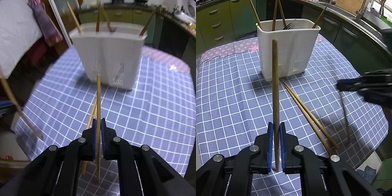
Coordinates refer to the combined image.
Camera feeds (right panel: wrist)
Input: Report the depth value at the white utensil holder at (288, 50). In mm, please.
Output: Its depth is about 254 millimetres.
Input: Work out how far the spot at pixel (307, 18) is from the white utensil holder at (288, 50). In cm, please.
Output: 91.8 centimetres
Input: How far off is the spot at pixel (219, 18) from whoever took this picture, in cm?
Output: Its depth is about 101.4 centimetres.
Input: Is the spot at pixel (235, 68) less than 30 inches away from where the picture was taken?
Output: Yes
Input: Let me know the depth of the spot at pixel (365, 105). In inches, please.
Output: Its depth is about 14.0 inches.
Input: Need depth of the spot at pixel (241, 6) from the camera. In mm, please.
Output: About 1103 millimetres from the camera.
